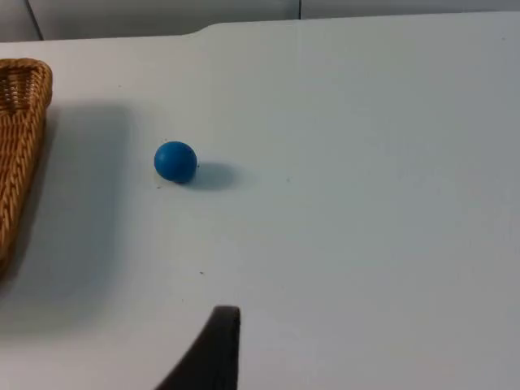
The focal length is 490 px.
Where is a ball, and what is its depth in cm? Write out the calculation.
Pixel: (176, 161)
Endpoints: (155, 155), (195, 168)
Span in pixels = sqrt((195 - 155)^2 + (168 - 155)^2) = 42 px
Real span: about 4.1 cm
Distance from the camera = focal length * real span / span in pixels = 490 * 4.1 / 42 = 47.8 cm
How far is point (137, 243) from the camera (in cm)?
46.3
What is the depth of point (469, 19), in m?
0.717
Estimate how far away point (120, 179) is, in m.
0.519
